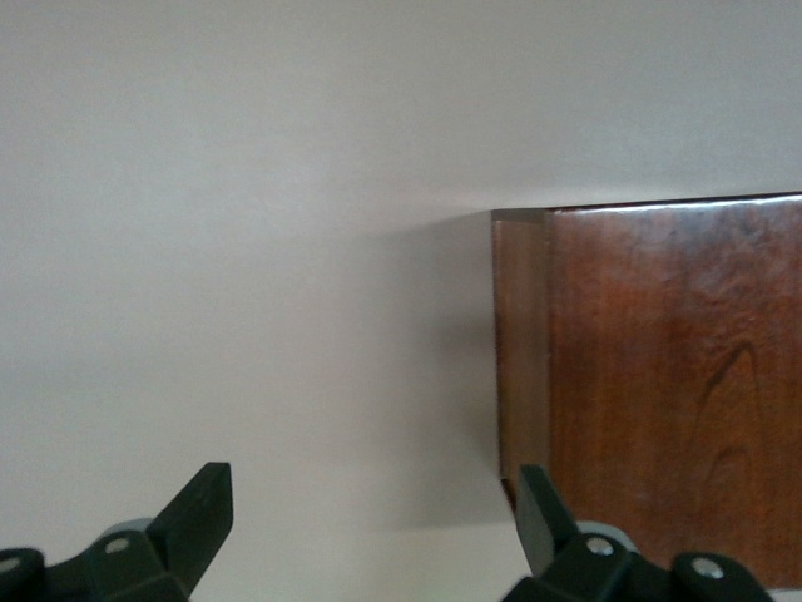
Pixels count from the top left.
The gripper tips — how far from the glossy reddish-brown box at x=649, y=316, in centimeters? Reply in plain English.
The gap from the gripper tips to the glossy reddish-brown box at x=649, y=316 is around 29.7cm.
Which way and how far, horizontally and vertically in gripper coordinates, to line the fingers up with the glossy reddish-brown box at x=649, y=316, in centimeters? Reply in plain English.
The alignment correction needed for the glossy reddish-brown box at x=649, y=316 in the tool frame is 20.0cm right and 3.6cm up.
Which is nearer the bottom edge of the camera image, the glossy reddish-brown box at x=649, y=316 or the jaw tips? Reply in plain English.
The jaw tips are closer to the bottom edge than the glossy reddish-brown box at x=649, y=316.
